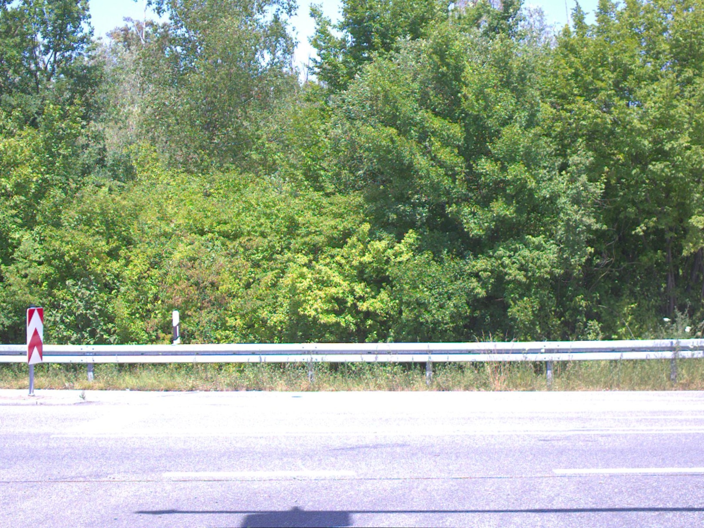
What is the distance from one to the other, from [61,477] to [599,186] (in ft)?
52.7

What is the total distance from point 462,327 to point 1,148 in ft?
31.8

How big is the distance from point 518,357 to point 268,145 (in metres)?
14.1

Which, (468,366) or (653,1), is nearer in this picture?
(468,366)

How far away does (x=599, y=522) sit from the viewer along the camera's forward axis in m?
8.92

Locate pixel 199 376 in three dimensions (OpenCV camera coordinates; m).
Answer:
(-2.60, 1.91, 25.66)

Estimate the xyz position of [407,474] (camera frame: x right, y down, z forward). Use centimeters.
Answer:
(42, 158, 1139)

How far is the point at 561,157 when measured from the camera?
26937 millimetres

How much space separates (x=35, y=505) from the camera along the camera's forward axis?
31.6ft

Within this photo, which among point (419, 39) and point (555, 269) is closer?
point (555, 269)

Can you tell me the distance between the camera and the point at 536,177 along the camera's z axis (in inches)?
1024

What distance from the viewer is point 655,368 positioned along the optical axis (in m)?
24.9

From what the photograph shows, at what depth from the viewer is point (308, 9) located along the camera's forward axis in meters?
38.6

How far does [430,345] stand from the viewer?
2489 cm

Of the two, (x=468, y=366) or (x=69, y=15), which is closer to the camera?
(x=468, y=366)

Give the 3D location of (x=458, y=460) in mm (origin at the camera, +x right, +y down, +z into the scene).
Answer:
(880, 1609, 12444)

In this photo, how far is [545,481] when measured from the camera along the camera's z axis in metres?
10.9

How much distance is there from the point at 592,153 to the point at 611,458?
17.2 metres

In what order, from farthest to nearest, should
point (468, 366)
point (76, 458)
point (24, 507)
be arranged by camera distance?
point (468, 366) > point (76, 458) > point (24, 507)

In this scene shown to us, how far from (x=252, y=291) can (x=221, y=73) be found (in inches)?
419

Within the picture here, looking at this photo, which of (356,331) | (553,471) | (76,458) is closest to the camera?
(553,471)

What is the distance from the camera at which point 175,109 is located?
124 feet

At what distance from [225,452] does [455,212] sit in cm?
1652
